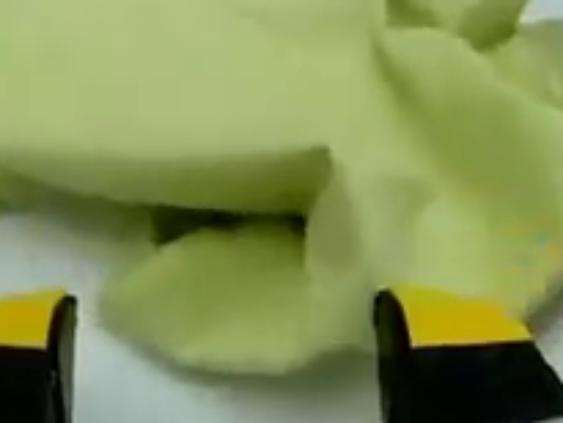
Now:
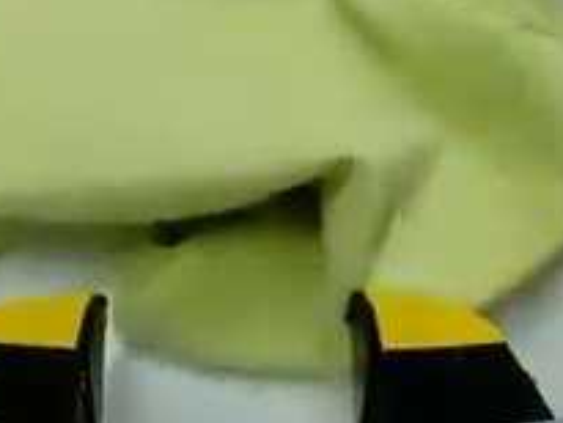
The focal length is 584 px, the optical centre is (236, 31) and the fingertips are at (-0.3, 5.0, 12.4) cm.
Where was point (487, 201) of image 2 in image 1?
[465, 252]
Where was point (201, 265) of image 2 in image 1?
[184, 267]
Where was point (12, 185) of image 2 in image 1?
[33, 147]
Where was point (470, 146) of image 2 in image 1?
[462, 199]
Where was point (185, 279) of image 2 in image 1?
[167, 278]
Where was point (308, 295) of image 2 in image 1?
[287, 307]
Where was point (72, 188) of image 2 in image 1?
[91, 158]
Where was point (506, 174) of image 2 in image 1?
[490, 230]
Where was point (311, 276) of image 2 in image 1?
[291, 290]
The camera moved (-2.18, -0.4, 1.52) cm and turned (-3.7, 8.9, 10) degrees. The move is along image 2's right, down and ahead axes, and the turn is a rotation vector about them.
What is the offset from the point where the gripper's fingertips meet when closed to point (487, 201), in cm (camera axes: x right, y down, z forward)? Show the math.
Same point in image 1: (465, 252)
Lens distortion: noticeable, but triangulation still works here
With the camera's turn undone = (465, 252) rotated by (3.7, -8.9, -10) degrees = (391, 168)
Parallax in x = 391 − 487 = -96 px
Pixels from centre = 391 − 236 = 155 px
Depth = (focal length × move right − pixels from centre × move ahead) / parallax = (584 × (-2.18) − 155 × 1.52) / (-96) = (-1273.12 − 235.6) / (-96) = -1508.72 / (-96) = 15.7 cm
Right of the camera ≈ 7.5 cm
Down from the camera ≈ 5.1 cm
From the fingertips = (right, down, depth) − fingertips = (7.5, 5.1, 15.7) − (-0.3, 5.0, 12.4) = (7.8, 0.1, 3.3) cm
Would closing now pinch that exact spot? no
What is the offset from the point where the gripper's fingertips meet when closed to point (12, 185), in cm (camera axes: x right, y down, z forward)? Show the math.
Same point in image 1: (33, 147)
Lens distortion: too large to triangulate
Depth by eye ≈ 14.0 cm
Right of the camera ≈ -5.8 cm
Down from the camera ≈ 4.0 cm
From the fingertips = (right, down, depth) − fingertips = (-5.8, 4.0, 14.0) − (-0.3, 5.0, 12.4) = (-5.5, -1.0, 1.6) cm
Would closing now pinch that exact spot? no
